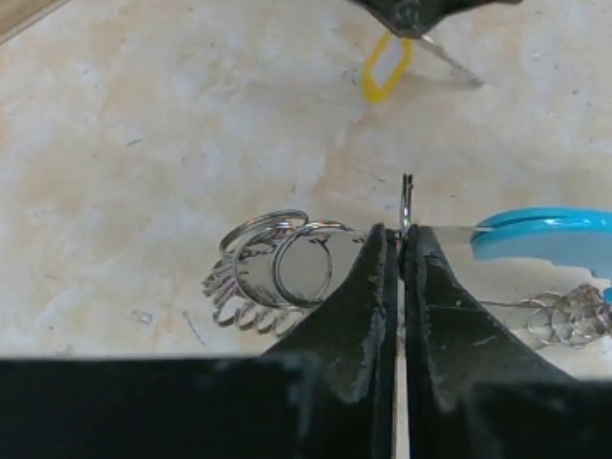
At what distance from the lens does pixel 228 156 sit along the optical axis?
0.34m

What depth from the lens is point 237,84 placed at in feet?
1.16

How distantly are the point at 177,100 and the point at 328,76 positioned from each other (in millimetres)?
81

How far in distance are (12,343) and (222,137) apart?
5.30 inches

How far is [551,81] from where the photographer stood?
31.4cm

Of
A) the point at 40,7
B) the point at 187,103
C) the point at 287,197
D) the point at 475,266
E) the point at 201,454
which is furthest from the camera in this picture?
the point at 40,7

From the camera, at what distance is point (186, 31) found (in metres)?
0.37

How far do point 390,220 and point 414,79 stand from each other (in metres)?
0.08

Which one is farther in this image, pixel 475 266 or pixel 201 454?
pixel 475 266

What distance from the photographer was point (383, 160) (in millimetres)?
322

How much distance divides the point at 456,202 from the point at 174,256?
136mm

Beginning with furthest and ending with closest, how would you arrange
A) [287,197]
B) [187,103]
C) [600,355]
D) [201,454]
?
[187,103]
[287,197]
[600,355]
[201,454]

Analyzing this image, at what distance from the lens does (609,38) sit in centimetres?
31.4

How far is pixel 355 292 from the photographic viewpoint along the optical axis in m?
0.11

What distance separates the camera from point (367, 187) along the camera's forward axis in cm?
31.9

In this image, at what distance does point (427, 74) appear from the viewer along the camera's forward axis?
1.085 feet

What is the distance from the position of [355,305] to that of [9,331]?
280mm

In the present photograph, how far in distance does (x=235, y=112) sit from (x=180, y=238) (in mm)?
70

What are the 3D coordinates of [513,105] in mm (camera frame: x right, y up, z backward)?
(101, 61, -315)

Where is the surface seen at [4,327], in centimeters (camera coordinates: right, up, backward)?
(-13.9, -4.4, -33.9)

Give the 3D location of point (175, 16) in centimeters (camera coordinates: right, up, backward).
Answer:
(-7.2, 11.9, -37.7)

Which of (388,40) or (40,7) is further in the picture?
(40,7)

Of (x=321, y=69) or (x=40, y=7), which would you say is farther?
(x=40, y=7)
